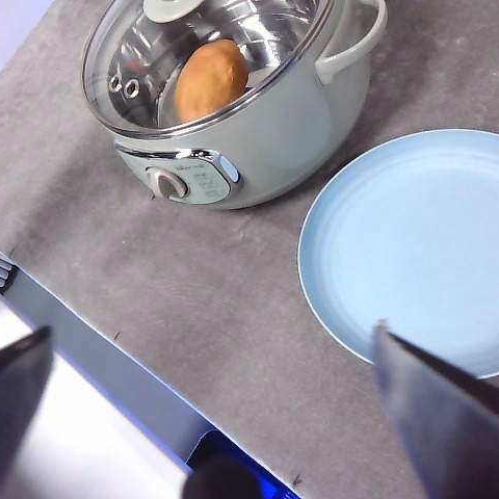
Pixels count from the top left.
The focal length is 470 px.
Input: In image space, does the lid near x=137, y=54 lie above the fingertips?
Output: yes
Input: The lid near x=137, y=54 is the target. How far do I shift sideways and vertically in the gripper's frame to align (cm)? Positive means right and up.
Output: (-7.6, +8.3)
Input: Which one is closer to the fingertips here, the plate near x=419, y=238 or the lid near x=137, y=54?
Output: plate
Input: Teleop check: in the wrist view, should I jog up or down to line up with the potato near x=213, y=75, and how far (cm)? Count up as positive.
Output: +6.5
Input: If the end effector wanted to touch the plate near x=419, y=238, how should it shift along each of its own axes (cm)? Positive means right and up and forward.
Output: (+16.4, -5.6, +23.5)
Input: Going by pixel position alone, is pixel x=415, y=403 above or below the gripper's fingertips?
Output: below
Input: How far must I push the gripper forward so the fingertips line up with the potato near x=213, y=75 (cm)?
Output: 33.0
